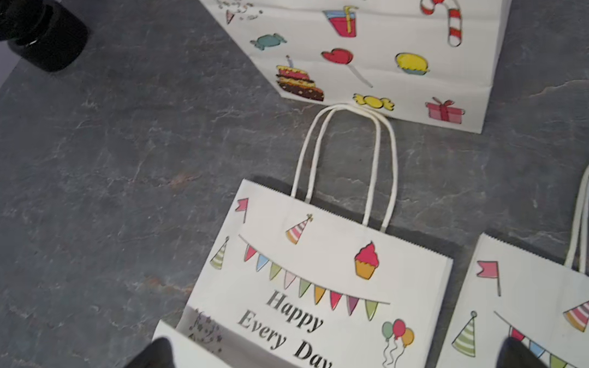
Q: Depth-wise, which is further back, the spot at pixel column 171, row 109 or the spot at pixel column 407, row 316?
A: the spot at pixel column 171, row 109
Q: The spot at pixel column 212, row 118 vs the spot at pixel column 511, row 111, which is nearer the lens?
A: the spot at pixel column 511, row 111
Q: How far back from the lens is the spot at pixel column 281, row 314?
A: 323 millimeters
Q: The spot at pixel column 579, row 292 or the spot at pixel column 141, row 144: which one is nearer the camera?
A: the spot at pixel column 579, row 292
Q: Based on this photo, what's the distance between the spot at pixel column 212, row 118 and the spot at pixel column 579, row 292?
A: 374 millimeters
